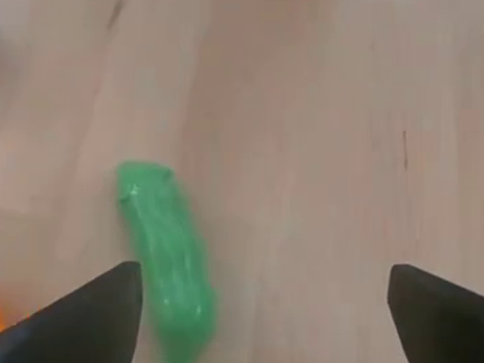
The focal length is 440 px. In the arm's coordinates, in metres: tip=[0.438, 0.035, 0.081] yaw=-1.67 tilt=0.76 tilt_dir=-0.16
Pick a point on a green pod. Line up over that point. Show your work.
Green pod: pixel (169, 244)
Where the gripper would land: (232, 338)
Gap right in the picture ~ -0.027 m
Gap up in the picture ~ 0.033 m
Picture right, in the arm's axes = (cos(yaw), sin(yaw)) = (cos(-1.67), sin(-1.67)) = (-0.099, -0.995)
Picture up, in the arm's axes = (-sin(yaw), cos(yaw)) = (0.995, -0.099)
Move = gap right * picture right + gap up * picture up = -0.027 * (-0.099, -0.995) + 0.033 * (0.995, -0.099) = (0.036, 0.024) m
Target = tip + move = (0.438, 0.035) + (0.036, 0.024) = (0.474, 0.059) m
Length of the move = sqrt(0.036**2 + 0.024**2) = 0.043 m
Lined up before moving (within 0.02 m)? 0.043 >= 0.02, so no
